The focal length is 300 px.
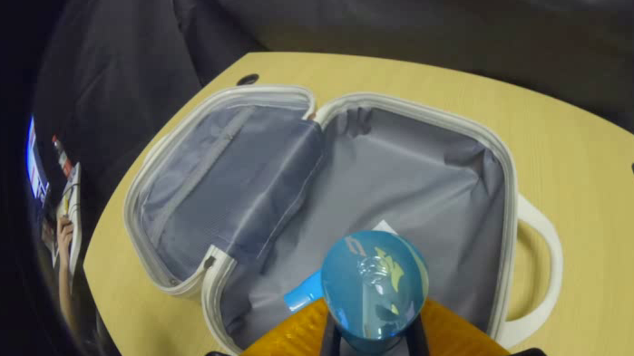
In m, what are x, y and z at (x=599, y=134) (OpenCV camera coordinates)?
(0.469, -0.094, 0.328)

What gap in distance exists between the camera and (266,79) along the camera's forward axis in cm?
62.5

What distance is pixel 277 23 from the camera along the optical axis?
617 mm

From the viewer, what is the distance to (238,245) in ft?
0.804

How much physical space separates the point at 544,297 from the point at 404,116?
0.264m

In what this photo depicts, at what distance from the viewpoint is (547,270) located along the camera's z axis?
231 mm

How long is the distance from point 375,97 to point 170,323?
40.1 cm

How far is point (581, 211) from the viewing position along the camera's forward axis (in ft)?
0.859

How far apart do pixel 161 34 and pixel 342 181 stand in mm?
713

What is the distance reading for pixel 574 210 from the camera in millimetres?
267

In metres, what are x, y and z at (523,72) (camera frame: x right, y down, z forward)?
(0.416, -0.261, 0.474)

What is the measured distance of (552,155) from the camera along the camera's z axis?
32.8 centimetres

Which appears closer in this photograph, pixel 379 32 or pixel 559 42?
pixel 559 42

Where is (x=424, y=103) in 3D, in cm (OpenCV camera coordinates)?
(17.5, -14.4, 46.1)

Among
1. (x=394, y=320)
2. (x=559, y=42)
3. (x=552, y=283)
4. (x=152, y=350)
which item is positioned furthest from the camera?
(x=559, y=42)

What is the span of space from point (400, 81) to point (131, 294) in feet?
1.987

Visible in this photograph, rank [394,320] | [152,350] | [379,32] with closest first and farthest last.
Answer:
[394,320] → [152,350] → [379,32]

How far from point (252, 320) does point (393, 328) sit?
22.0 cm

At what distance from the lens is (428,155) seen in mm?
321

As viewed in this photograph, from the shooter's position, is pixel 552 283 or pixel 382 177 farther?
pixel 382 177

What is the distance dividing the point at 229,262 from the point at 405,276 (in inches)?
7.21

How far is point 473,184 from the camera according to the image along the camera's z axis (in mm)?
293

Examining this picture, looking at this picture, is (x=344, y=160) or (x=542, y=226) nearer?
(x=542, y=226)
